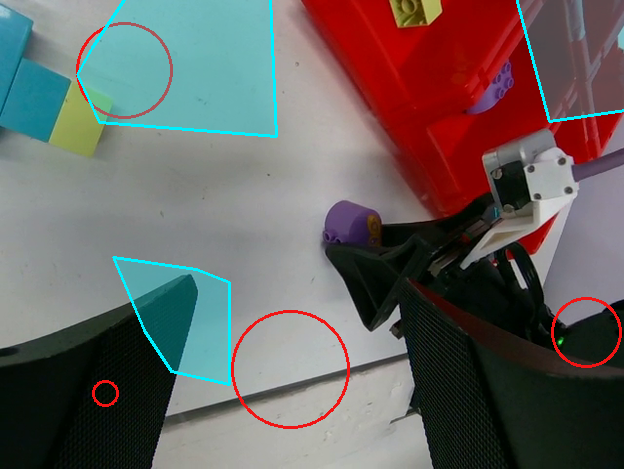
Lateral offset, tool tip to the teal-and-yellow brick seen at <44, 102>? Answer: left by 5 in
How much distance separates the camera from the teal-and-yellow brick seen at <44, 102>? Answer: 7 in
